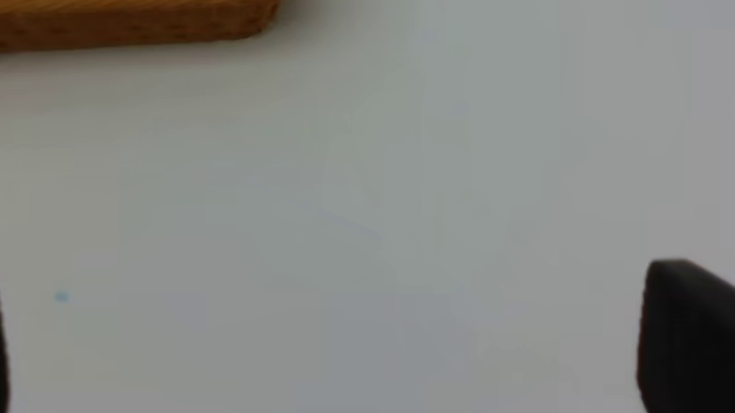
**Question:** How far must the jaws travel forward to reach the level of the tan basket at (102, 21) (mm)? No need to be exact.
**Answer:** 392 mm

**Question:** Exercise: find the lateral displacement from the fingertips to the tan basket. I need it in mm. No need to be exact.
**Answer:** Left by 120 mm

